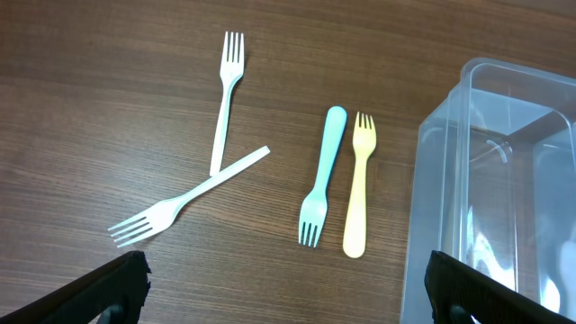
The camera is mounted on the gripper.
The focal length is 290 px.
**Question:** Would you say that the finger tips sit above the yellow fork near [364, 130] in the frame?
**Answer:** No

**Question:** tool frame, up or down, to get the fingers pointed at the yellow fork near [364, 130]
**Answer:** Down

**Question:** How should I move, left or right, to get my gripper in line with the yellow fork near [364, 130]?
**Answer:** Right

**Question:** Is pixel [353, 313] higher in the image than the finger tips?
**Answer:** No

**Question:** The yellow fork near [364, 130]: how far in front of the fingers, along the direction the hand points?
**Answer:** 23.7 centimetres

